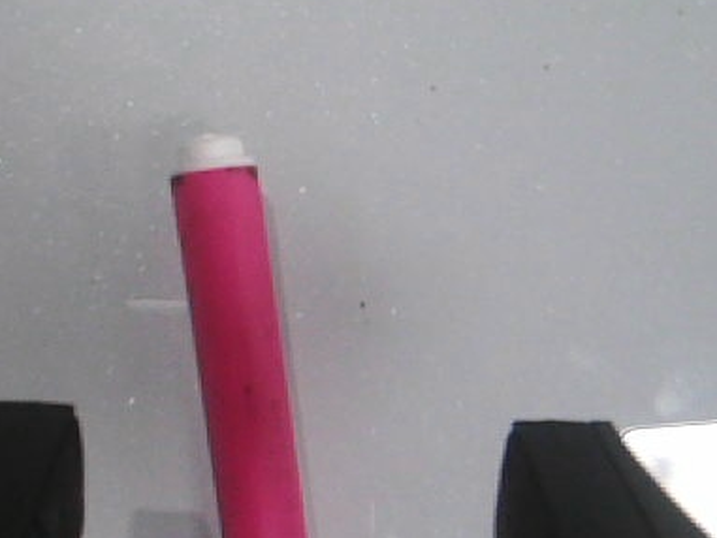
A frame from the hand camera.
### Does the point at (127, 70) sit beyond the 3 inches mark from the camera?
yes

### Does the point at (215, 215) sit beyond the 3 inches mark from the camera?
yes

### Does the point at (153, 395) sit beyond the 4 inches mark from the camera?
yes

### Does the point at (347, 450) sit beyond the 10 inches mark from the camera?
no

